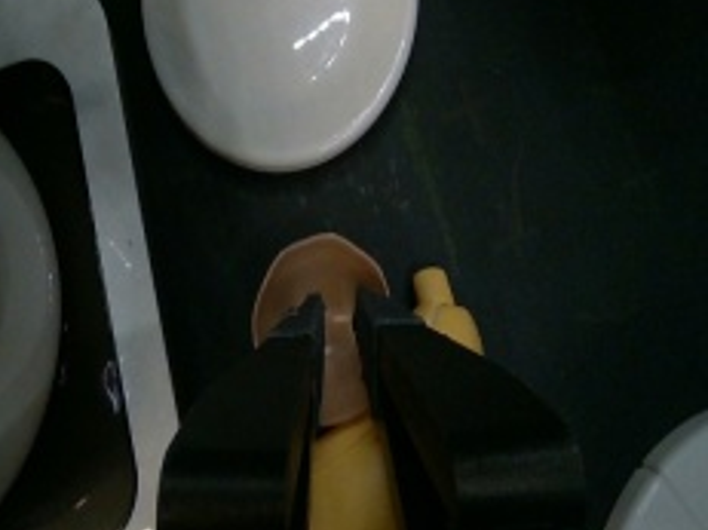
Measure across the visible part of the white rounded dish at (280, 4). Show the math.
Real size ~ 9.6 cm
Edge pixels: (145, 18), (415, 18)
Apparent size = 415 - 145 = 270 px
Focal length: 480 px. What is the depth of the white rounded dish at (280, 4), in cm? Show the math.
Depth = focal length * real size / apparent size = 480 * 9.6 / 270 = 17.1 cm
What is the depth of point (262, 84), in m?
0.171
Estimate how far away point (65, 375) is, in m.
0.139
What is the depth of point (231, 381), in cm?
9.4
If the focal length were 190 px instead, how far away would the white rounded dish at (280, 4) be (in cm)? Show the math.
Depth = focal length * real size / apparent size = 190 * 9.6 / 270 = 6.8 cm
